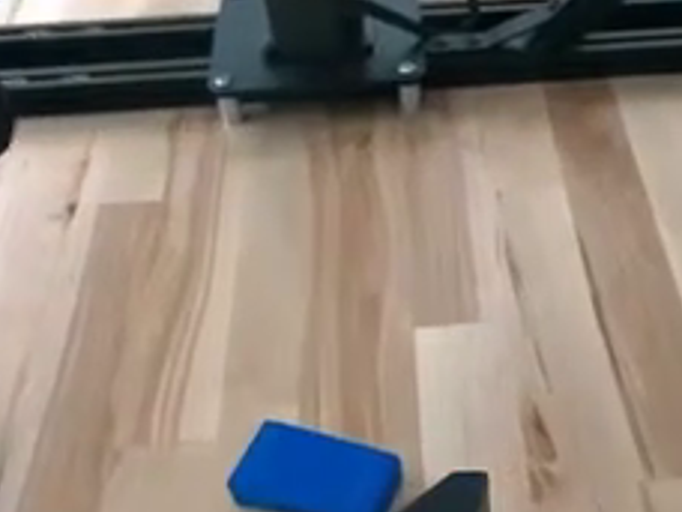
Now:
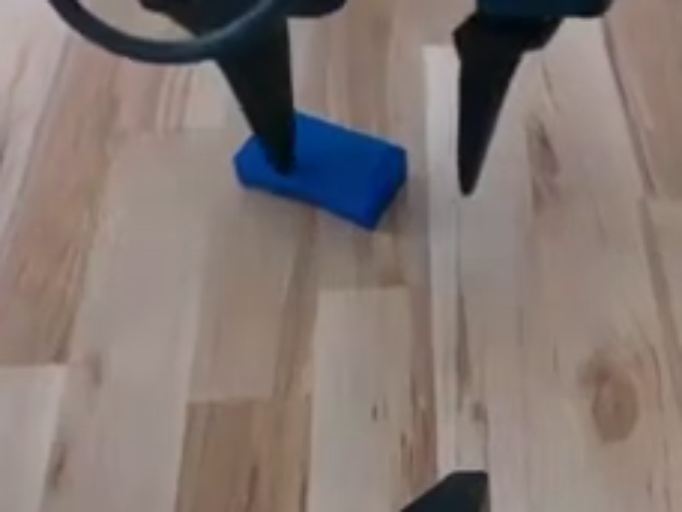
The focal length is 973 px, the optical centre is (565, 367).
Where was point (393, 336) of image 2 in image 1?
out of view
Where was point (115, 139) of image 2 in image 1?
[109, 458]
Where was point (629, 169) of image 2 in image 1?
[626, 446]
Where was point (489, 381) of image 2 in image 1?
out of view
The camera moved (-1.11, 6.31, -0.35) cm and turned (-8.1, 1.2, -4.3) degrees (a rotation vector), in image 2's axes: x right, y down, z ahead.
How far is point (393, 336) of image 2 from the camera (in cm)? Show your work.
Same point in image 1: out of view, so can't triangulate
Depth by eye ≈ 36.8 cm
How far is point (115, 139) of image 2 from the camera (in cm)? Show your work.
Same point in image 1: (109, 458)
Lens distortion: small
Without the rotation = (109, 458) rotated by (8.1, -1.2, 4.3) degrees = (84, 285)
Parallax in y = 285 − 139 = 146 px
Pixels from centre = 285 − 367 = -82 px
Depth = (focal length × move down − pixels from centre × move ahead) / parallax = (973 × 6.31 − (-82) × (-0.35)) / 146 = (6139.63 − 28.7) / 146 = 6110.93 / 146 = 41.9 cm
